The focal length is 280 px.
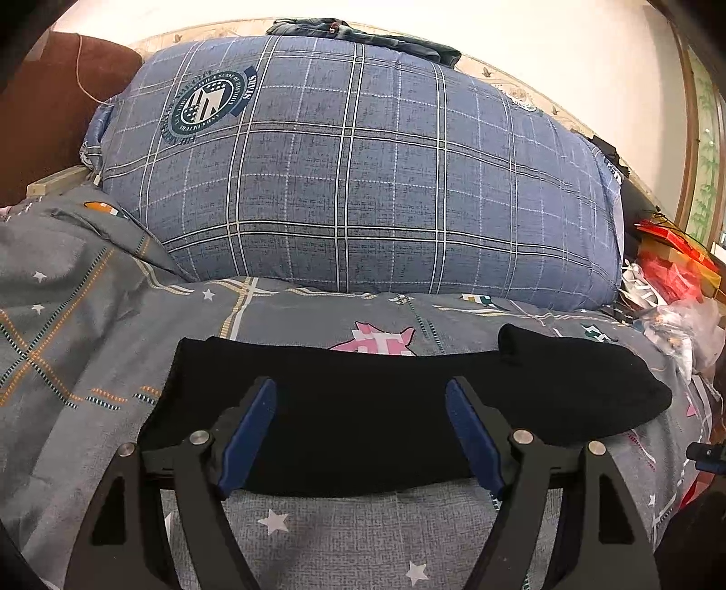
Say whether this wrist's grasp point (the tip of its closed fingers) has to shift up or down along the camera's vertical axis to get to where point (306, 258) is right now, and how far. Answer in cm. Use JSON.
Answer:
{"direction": "up", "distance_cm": 10.3}

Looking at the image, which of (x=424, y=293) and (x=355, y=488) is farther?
(x=424, y=293)

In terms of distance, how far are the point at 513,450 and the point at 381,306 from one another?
0.304m

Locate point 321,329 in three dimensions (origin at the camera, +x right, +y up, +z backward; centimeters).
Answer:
(-4.1, -2.6, -29.7)

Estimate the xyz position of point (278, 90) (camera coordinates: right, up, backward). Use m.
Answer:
(-0.126, 0.331, -0.323)

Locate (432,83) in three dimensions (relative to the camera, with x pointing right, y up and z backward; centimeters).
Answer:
(12.8, 39.4, -36.6)

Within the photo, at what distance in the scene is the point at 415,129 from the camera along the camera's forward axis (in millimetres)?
376

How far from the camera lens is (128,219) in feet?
0.949

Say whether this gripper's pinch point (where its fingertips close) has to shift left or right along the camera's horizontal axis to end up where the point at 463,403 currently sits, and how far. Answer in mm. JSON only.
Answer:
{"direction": "right", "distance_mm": 38}

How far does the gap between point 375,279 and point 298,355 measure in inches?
8.98

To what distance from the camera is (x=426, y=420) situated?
0.191 meters

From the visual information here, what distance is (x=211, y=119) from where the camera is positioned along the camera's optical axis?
1.020ft

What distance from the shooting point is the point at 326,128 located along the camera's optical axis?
35.1 centimetres

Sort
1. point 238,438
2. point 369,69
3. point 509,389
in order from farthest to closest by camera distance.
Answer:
1. point 369,69
2. point 509,389
3. point 238,438

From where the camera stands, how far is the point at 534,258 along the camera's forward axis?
46.0 centimetres

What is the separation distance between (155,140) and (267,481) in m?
0.482

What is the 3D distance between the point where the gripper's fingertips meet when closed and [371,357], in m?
0.122

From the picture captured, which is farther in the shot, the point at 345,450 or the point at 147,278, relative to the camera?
the point at 147,278

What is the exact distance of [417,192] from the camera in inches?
15.64

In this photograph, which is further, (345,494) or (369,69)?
(369,69)

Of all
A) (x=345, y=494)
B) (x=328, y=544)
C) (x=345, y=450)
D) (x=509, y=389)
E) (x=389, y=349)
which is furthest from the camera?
(x=389, y=349)

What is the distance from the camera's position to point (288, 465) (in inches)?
5.75

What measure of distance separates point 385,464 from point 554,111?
1077 millimetres

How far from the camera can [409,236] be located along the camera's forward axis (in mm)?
410

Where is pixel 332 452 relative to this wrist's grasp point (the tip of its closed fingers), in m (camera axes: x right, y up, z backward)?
(-0.018, -0.059, -0.030)

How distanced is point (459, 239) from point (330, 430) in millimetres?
366

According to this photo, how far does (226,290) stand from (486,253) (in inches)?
16.28
